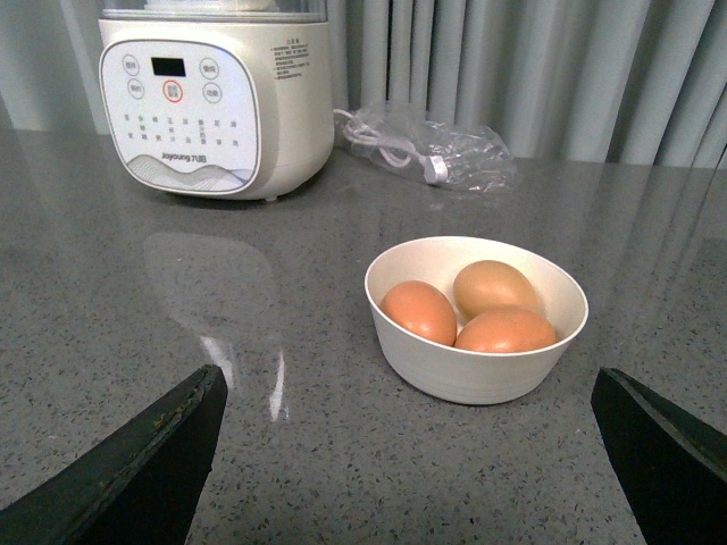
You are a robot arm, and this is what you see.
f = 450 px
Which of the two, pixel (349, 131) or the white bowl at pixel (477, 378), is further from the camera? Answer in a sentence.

In this photo, of pixel (349, 131) and the white bowl at pixel (477, 378), the more distant one is pixel (349, 131).

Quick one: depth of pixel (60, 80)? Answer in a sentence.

Seen from the camera, pixel (60, 80) lies at a depth of 27.2 in.

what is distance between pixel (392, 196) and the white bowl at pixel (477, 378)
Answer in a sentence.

The distance of pixel (392, 196) from the white bowl at pixel (477, 378) is about 12.5 in.

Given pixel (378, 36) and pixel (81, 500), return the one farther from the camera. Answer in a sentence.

Of the two, pixel (378, 36) and pixel (81, 500), the farther is pixel (378, 36).

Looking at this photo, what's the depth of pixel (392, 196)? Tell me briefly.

Looking through the camera, pixel (392, 196) is about 19.6 in away.

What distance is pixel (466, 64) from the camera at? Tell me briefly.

Pixel (466, 64) is at a depth of 23.3 in.

